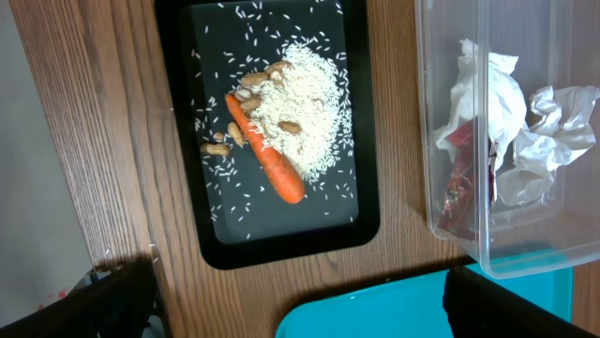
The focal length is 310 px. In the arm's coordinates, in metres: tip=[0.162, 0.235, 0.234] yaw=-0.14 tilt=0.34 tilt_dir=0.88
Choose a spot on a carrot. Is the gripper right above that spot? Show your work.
Carrot: at (284, 177)
Spot straight below the gripper: (259, 165)
Offset right in the picture: about 0.025 m
Offset up in the picture: about -0.011 m
Picture right, in the arm's axes = (cos(yaw), sin(yaw)) = (cos(-0.14), sin(-0.14)) = (0.990, -0.140)
Picture up, in the arm's axes = (-sin(yaw), cos(yaw)) = (0.140, 0.990)
Move = offset right * picture right + offset up * picture up = 0.025 * (0.990, -0.140) + (-0.011) * (0.140, 0.990) = (0.023, -0.014) m
Goal = tip + move = (0.162, 0.235) + (0.023, -0.014) = (0.185, 0.221) m
Length of the move = sqrt(0.023^2 + (-0.014)^2) = 0.027 m
Lined up (within 0.02 m)? 0.027 >= 0.02, so no
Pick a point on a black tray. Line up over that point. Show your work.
Black tray: at (307, 228)
Spot straight below the gripper: (259, 165)
Offset right in the picture: about 0.054 m
Offset up in the picture: about -0.075 m
Picture right, in the arm's axes = (cos(yaw), sin(yaw)) = (cos(-0.14), sin(-0.14)) = (0.990, -0.140)
Picture up, in the arm's axes = (-sin(yaw), cos(yaw)) = (0.140, 0.990)
Move = offset right * picture right + offset up * picture up = 0.054 * (0.990, -0.140) + (-0.075) * (0.140, 0.990) = (0.043, -0.082) m
Goal = tip + move = (0.162, 0.235) + (0.043, -0.082) = (0.205, 0.153) m
Length of the move = sqrt(0.043^2 + (-0.082)^2) = 0.093 m
Lined up to begin with (within 0.02 m)? 0.093 >= 0.02, so no
